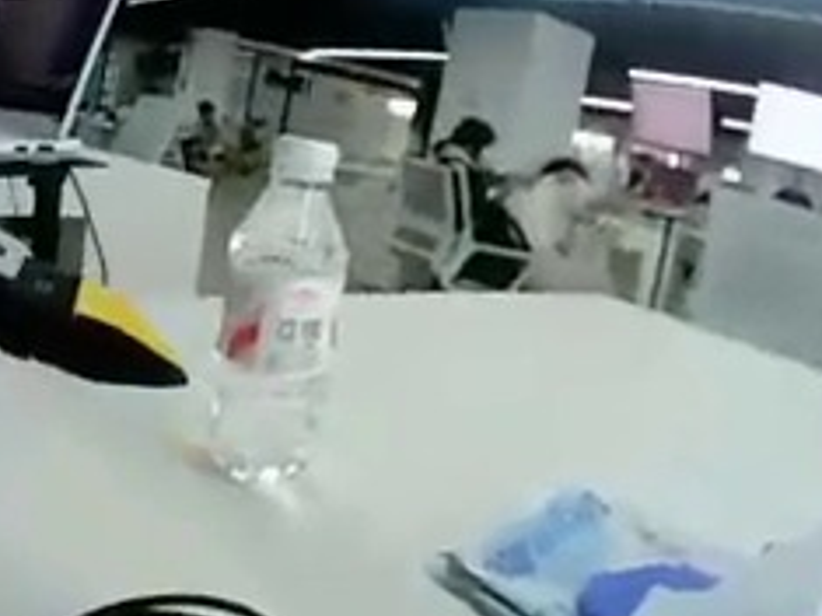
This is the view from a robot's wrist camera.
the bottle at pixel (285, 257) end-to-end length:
172 mm
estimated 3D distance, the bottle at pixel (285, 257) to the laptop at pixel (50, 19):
547 mm
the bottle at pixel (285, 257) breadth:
53 mm
